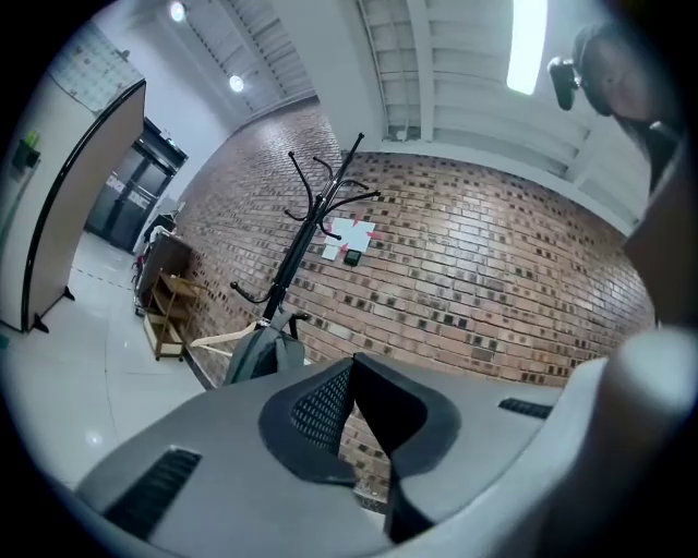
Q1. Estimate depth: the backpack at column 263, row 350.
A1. Looks like 33.6 centimetres.

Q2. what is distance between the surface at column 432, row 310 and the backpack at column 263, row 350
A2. 74.9 centimetres or so.

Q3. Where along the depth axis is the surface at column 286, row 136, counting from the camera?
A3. It's about 197.6 centimetres away.

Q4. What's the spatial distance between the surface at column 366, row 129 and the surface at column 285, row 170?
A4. Close to 96.2 centimetres.

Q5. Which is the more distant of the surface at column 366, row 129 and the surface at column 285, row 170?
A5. The surface at column 285, row 170 sits farther back.

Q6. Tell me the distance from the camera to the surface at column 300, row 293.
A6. Roughly 100.0 centimetres.

